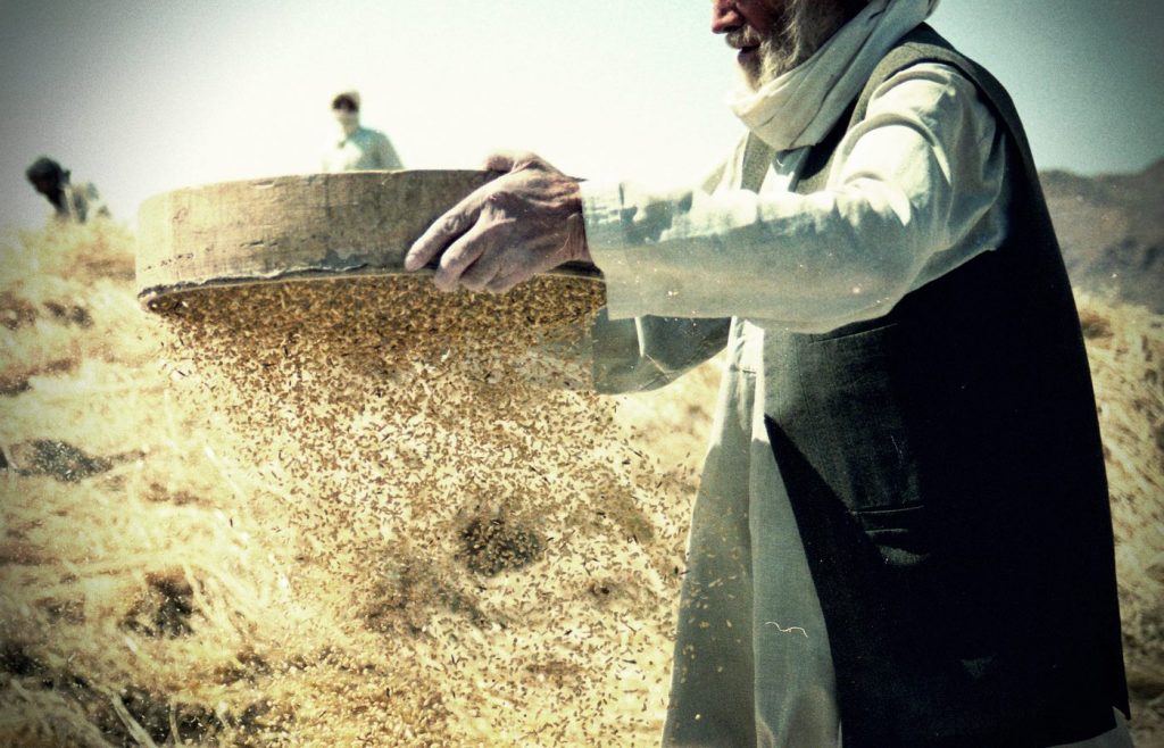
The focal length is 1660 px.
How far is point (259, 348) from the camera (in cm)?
193.9
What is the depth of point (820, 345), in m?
1.904
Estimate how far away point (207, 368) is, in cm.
199.3
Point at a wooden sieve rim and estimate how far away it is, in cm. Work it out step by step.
Pixel: (293, 230)
Edge pixels: (140, 247), (593, 267)
Size in the image = √((593 - 140)² + (267 - 247)²) = 453 px
Physical size ≈ 48.0 cm
Distance = focal length · physical size / size in the image = 1660 · 48.0 / 453 = 175.9 cm
